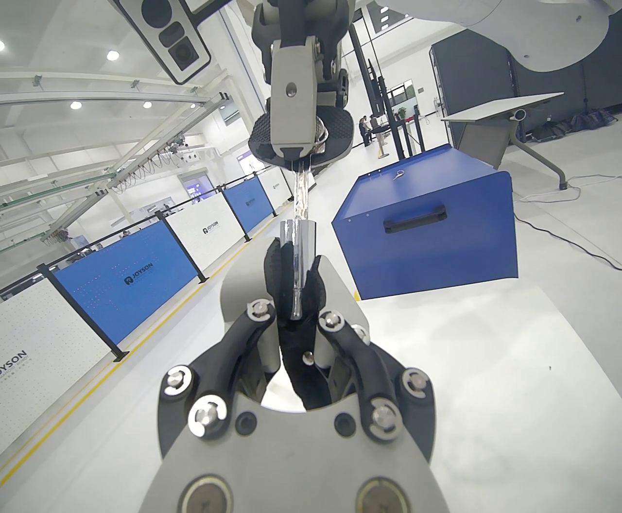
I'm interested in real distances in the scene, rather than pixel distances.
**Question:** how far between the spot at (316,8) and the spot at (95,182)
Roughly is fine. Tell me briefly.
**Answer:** The distance is about 7.3 metres.

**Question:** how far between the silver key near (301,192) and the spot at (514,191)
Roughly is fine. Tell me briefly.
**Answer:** The distance is about 2.8 metres.

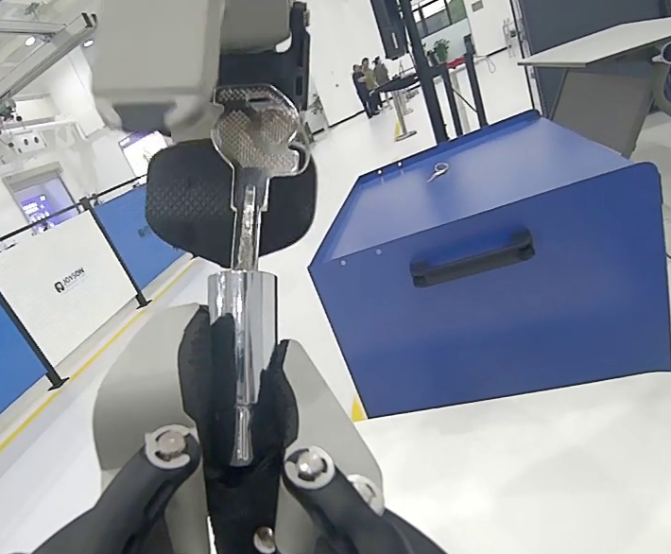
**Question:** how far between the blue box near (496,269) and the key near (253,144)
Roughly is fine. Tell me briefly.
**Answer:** The distance is about 0.5 metres.

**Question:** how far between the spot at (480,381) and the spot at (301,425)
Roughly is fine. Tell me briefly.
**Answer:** The distance is about 0.6 metres.

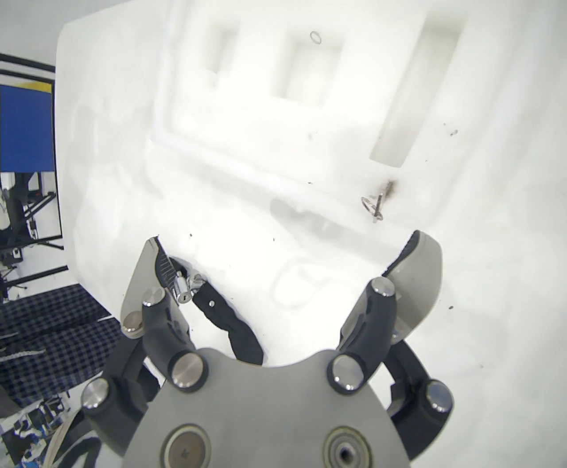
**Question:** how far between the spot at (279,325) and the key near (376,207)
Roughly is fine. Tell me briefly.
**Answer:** The distance is about 0.2 metres.

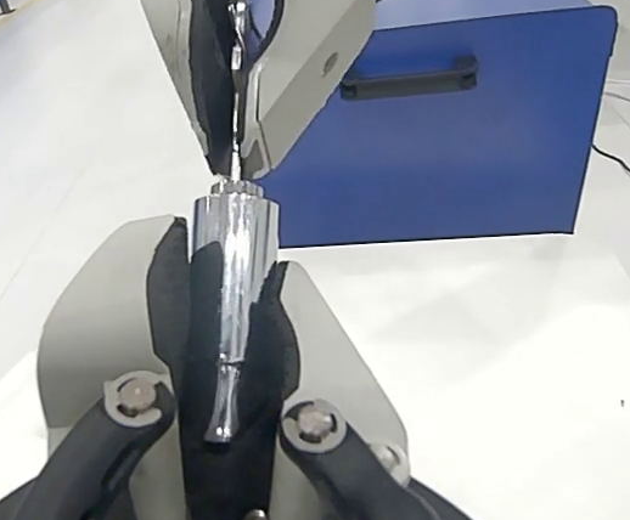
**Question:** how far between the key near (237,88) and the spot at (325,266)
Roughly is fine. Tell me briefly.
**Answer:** The distance is about 0.5 metres.

